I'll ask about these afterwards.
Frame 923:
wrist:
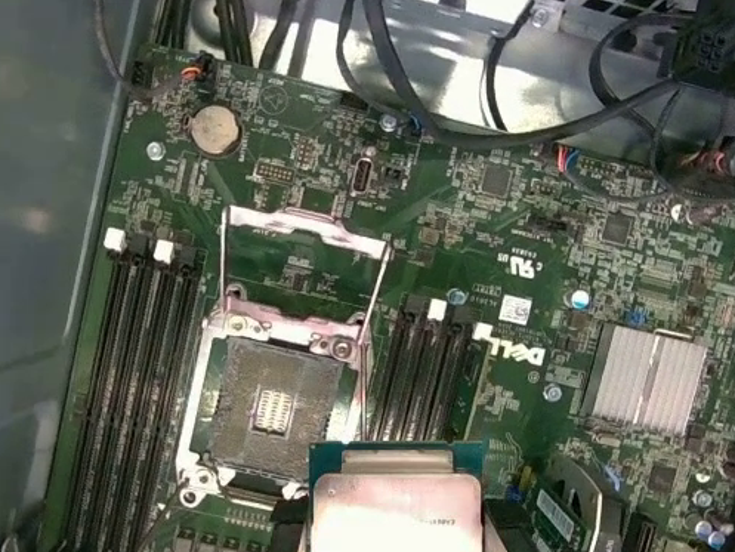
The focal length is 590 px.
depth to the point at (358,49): 27 cm
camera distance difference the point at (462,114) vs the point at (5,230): 8 cm
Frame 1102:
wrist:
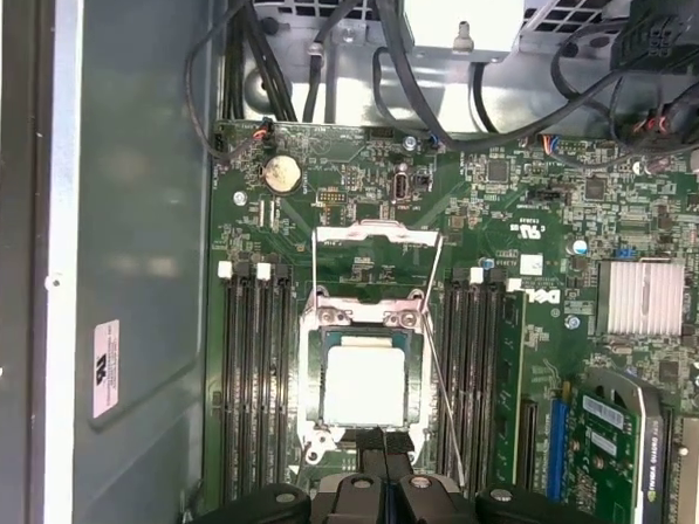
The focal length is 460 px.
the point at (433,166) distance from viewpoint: 27 cm
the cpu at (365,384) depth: 26 cm
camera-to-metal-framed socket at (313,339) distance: 27 cm
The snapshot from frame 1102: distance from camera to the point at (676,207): 27 cm
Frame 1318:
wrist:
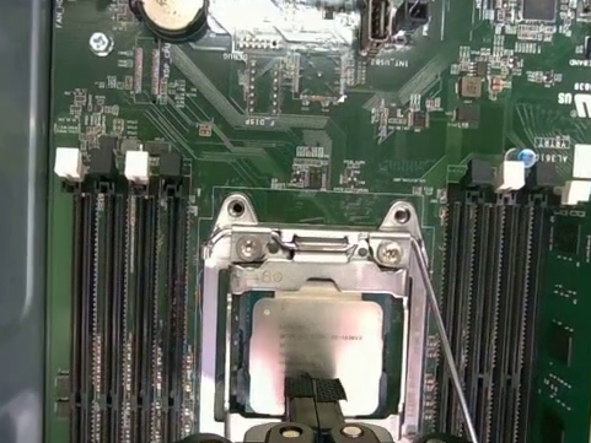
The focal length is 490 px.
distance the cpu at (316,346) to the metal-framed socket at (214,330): 3 cm
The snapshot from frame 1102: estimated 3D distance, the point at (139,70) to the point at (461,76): 19 cm
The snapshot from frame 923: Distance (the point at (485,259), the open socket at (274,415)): 12 cm
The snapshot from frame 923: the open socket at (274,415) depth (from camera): 26 cm
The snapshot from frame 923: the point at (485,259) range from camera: 26 cm
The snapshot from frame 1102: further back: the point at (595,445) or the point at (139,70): The point at (595,445)
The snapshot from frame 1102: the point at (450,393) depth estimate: 27 cm
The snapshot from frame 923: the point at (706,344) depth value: 27 cm
